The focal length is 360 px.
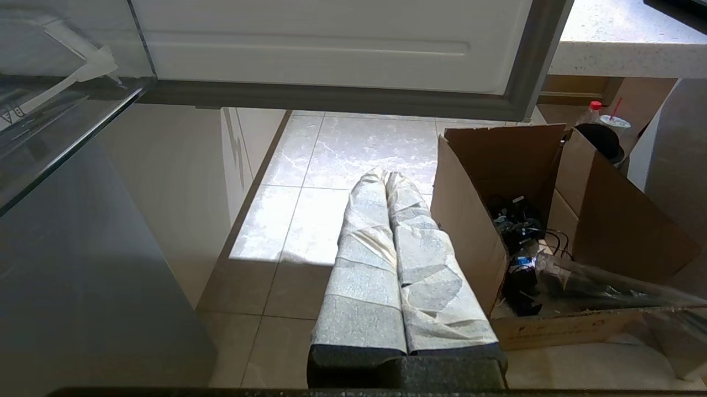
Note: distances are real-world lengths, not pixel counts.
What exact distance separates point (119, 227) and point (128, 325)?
17.3 centimetres

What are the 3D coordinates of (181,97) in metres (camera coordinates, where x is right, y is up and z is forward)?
(-0.170, 0.105, 0.364)

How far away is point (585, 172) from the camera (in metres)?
1.052

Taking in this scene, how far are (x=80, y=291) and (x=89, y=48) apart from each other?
1.115ft

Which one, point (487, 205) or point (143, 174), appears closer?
point (143, 174)

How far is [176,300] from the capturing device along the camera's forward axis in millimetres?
745

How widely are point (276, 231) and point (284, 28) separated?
3.676ft

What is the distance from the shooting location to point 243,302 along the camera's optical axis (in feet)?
3.712

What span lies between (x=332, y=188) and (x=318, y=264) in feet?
1.397

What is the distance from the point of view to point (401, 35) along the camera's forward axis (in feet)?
1.007

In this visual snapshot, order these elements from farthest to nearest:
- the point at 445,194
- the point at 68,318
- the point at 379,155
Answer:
1. the point at 379,155
2. the point at 445,194
3. the point at 68,318

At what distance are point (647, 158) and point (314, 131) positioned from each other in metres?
1.442

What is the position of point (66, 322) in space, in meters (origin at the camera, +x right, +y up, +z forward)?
(-0.374, -0.158, 0.475)

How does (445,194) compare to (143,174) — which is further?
(445,194)

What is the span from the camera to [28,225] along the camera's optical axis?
0.407 meters

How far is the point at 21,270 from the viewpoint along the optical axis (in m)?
0.409

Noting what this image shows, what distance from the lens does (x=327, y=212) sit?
57.28 inches

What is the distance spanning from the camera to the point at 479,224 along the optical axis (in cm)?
86.1

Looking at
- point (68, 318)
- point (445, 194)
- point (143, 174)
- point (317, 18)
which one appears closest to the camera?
point (317, 18)

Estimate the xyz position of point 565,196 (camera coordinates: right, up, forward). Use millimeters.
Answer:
(679, 19, 1144)

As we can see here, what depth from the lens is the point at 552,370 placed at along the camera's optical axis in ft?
3.185

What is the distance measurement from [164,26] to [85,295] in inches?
15.68
